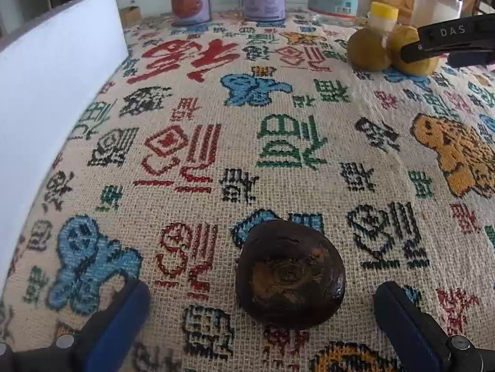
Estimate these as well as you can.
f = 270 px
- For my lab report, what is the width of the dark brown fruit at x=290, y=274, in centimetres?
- about 3.9 cm
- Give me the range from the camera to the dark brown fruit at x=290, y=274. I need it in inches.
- about 3.5 in
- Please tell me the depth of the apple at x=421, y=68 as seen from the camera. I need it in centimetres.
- about 21.9 cm
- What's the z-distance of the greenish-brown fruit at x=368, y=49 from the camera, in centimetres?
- about 21.1 cm
